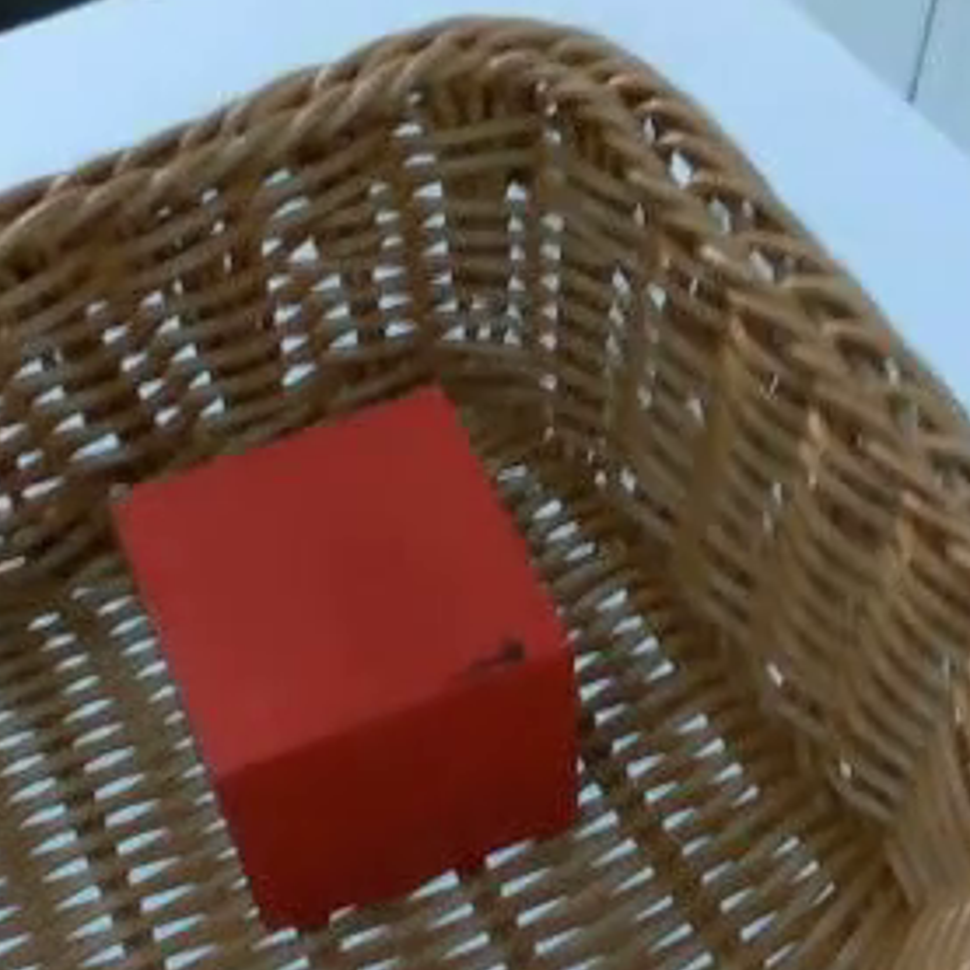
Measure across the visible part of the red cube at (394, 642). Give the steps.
True size ≈ 5.1 cm
Endpoints: (191, 721), (544, 585)
Apparent size = √((544 − 191)² + (721 − 585)²) = 378 px
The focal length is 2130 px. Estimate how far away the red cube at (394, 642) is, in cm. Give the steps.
Depth = focal length × true size ÷ apparent size = 2130 × 5.1 ÷ 378 = 28.7 cm
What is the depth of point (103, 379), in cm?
34.9
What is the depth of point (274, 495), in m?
0.297
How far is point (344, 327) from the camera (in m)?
0.364
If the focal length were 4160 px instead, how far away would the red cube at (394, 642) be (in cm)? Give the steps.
Depth = focal length × true size ÷ apparent size = 4160 × 5.1 ÷ 378 = 56.1 cm
